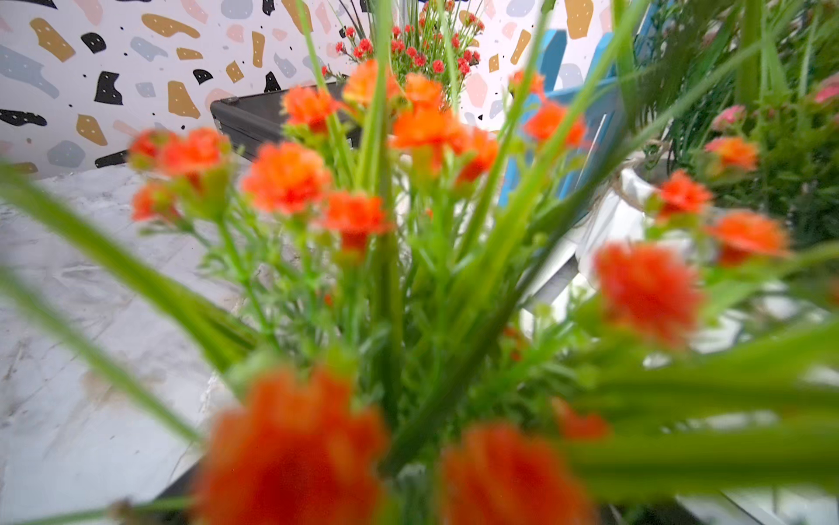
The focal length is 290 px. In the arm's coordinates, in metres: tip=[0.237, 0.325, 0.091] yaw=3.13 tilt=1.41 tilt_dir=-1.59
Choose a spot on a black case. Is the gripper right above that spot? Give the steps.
Black case: pixel (249, 119)
Spot straight below the gripper: (408, 513)
Gap right in the image ≈ -0.215 m
Gap up in the image ≈ 0.358 m
Image right, in the arm's axes = (cos(yaw), sin(yaw)) = (cos(3.13), sin(3.13)) = (-1.000, 0.012)
Image up, in the arm's axes = (-sin(yaw), cos(yaw)) = (-0.012, -1.000)
Move = gap right × image right + gap up × image up = -0.215 × (-1.000, 0.012) + 0.358 × (-0.012, -1.000) = (0.211, -0.361) m
Goal = tip + move = (0.237, 0.325) + (0.211, -0.361) = (0.448, -0.036) m
Distance to move = √(0.211² + (-0.361)²) = 0.418 m
Lined up (within 0.02 m)? 0.418 ≥ 0.02, so no
